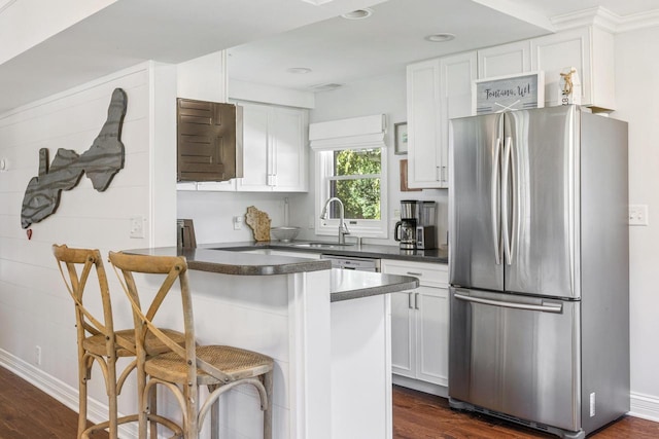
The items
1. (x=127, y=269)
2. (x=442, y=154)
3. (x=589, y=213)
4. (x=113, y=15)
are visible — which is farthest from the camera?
(x=442, y=154)

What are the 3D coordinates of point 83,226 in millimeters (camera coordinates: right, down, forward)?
(-1488, 44, 3717)

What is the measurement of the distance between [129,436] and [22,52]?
2078mm

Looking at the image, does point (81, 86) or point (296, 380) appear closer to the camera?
point (296, 380)

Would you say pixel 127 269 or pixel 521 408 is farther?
pixel 521 408

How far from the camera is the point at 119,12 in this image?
2455mm

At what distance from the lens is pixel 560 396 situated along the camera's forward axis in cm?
323

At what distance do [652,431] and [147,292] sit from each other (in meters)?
2.83

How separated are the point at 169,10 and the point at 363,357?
1.59 m

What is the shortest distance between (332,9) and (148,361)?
1498mm

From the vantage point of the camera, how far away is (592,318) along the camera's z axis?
129 inches

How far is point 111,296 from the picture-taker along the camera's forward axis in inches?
134

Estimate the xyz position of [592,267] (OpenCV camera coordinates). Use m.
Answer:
(1.41, 0.26, 3.28)

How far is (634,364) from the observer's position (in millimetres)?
3637

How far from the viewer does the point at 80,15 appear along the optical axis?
2580 millimetres

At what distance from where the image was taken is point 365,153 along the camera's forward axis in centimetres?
538

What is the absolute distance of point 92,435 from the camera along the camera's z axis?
3.35 meters

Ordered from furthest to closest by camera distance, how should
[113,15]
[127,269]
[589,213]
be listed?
[589,213] → [113,15] → [127,269]

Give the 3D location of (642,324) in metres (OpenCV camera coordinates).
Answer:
(1.84, 0.62, 3.61)

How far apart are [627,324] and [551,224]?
0.94 metres

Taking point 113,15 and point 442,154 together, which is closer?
point 113,15

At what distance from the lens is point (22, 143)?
181 inches

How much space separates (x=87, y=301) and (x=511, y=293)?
2467mm
